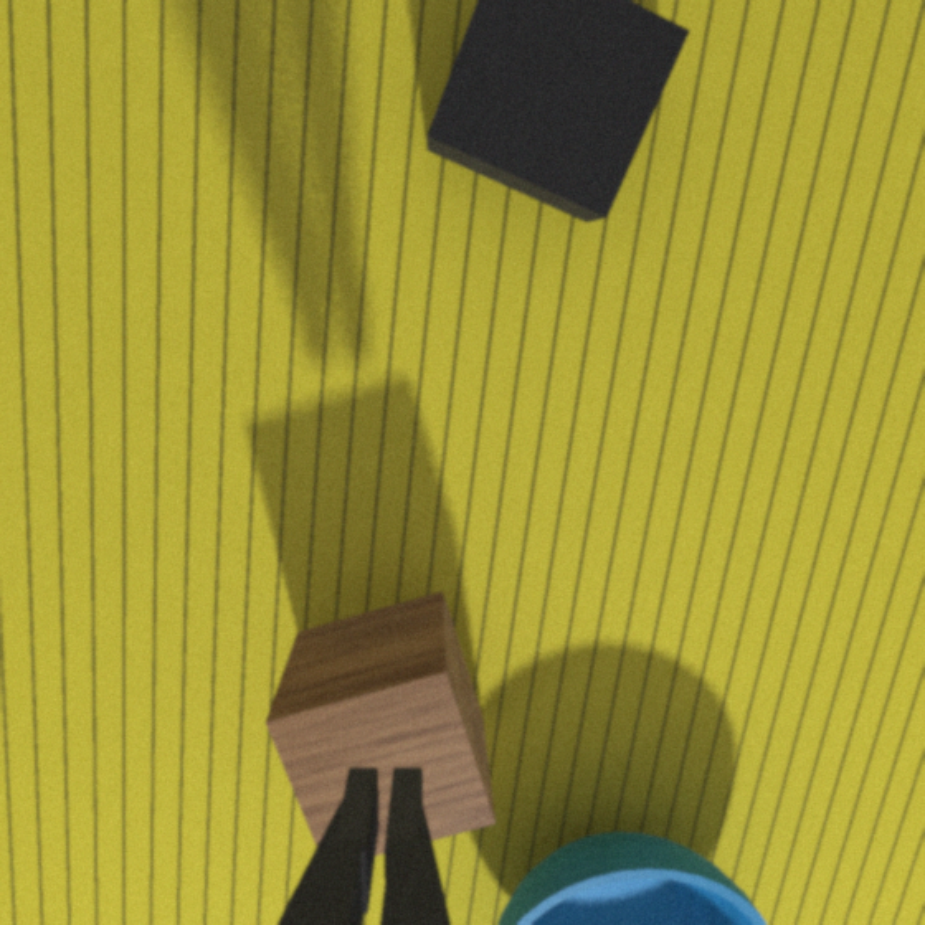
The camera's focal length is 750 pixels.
Q1. how far is the block located at (555, 96) off the gripper centerline, left or right, in m?
A1. Just about 0.036 metres right.

Q2. With respect to the gripper, is the surface at (192, 562) located on the left or on the right?
A2. Left, that's it.

Q3. Which one is closer to the fingertips here, the block located at (384, 716) or the surface at (367, 493)?
A3. That would be the block located at (384, 716).

Q4. To get the surface at (856, 820) straight ahead of the gripper, up or down in its camera view?
A4. Down, in the camera frame.

Q5. Could you tell me how far to the left or right the surface at (856, 820) is from the fingers, in m?
A5. 0.142 metres right, more or less.

Q6. How far ahead along the tool axis is the block located at (555, 96) from the TCP, in m?
A6. About 0.046 metres, forward only.

